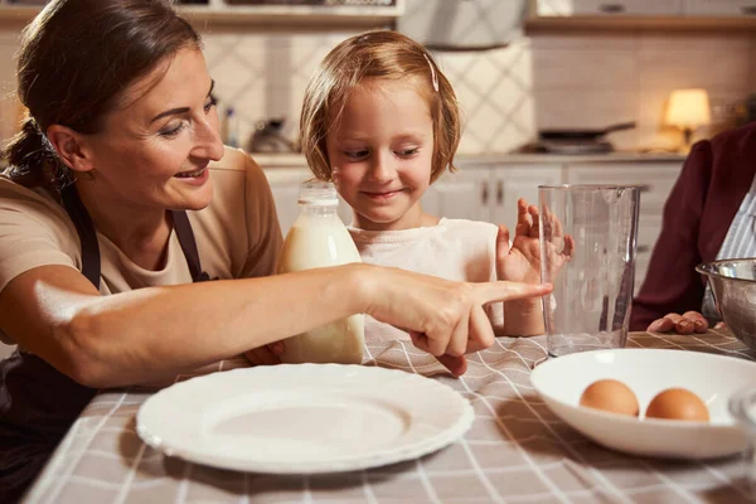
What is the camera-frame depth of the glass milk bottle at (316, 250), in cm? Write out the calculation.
Edge pixels: (315, 180), (324, 362)
Actual span across the line of sight: about 23.1 cm
Apparent span = sqrt((324 - 315)^2 + (362 - 180)^2) = 182 px
Focal length: about 740 px
Distance from the camera = focal length * actual span / apparent span = 740 * 23.1 / 182 = 93.9 cm
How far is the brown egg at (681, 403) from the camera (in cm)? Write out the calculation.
Edge pixels: (646, 408), (709, 413)
Actual span across the line of sight: about 5.3 cm
Apparent span = sqrt((709 - 646)^2 + (413 - 408)^2) = 63 px
Distance from the camera = focal length * actual span / apparent span = 740 * 5.3 / 63 = 62.3 cm
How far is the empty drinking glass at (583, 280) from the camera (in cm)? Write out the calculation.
Edge pixels: (588, 183), (588, 351)
Actual span across the line of sight: about 19.4 cm
Apparent span = 351 - 183 = 168 px
Distance from the camera = focal length * actual span / apparent span = 740 * 19.4 / 168 = 85.5 cm
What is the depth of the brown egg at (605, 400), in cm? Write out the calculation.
Edge pixels: (580, 397), (639, 409)
Actual span across the line of sight: about 5.3 cm
Apparent span = sqrt((639 - 580)^2 + (409 - 397)^2) = 60 px
Distance from the camera = focal length * actual span / apparent span = 740 * 5.3 / 60 = 65.4 cm
